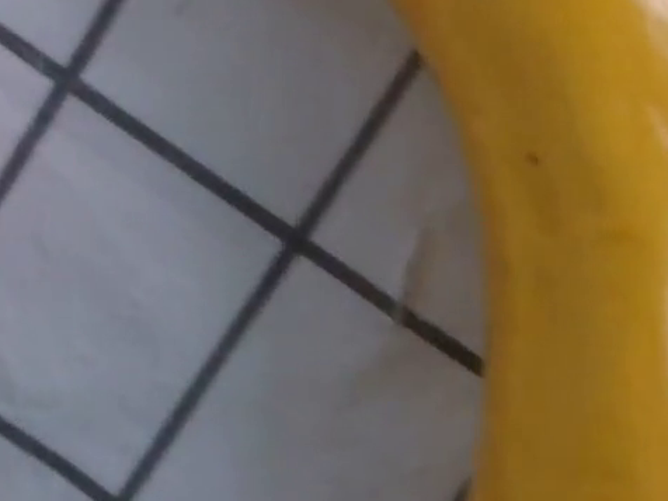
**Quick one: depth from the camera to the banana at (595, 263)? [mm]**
Around 144 mm.

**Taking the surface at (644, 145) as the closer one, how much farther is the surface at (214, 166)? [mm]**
Roughly 46 mm.

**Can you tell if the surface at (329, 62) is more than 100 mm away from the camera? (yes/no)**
Yes.

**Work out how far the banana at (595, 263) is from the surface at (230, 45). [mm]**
About 71 mm.

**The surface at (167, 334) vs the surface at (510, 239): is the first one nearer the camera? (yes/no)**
No.

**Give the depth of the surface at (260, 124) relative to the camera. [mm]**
It's 188 mm away.

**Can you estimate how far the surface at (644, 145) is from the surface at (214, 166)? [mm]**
Close to 69 mm.

